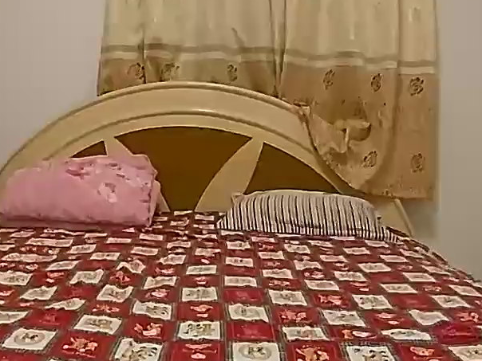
From the camera's view, does the striped pillow at (306, 213) sit to the right or to the left of the pink pillow at (89, 191)?
Right

To bring the cream headboard at (213, 144) to the pink pillow at (89, 191), is the motion to the right or to the left in the image?
Left

is the striped pillow at (306, 213) down or up from the cream headboard at (213, 144) in the frame
Down

